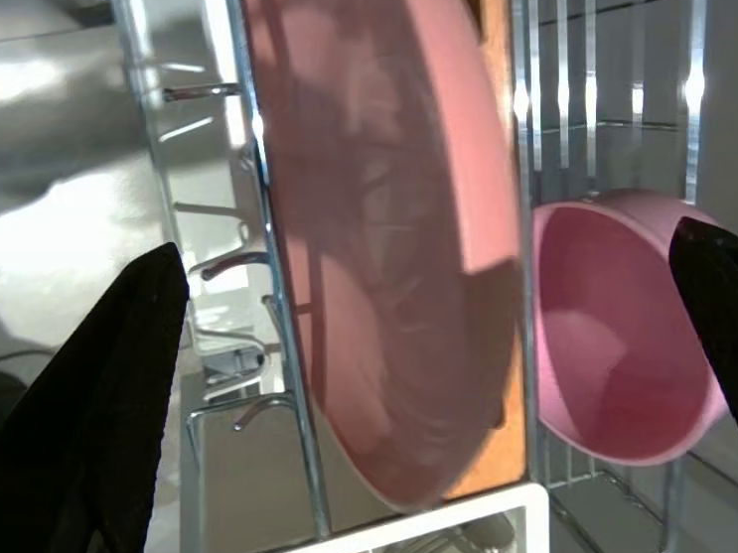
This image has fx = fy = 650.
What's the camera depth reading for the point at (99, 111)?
The camera is 819 mm from the point at (99, 111).
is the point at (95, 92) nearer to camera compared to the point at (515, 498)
Nope.
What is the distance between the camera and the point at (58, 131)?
That's 803 mm.
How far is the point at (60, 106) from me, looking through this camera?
It's 803 mm away.
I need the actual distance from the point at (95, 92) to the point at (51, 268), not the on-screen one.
About 226 mm apart.
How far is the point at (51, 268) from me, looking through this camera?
Its depth is about 809 mm.
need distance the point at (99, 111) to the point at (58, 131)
It's about 55 mm.
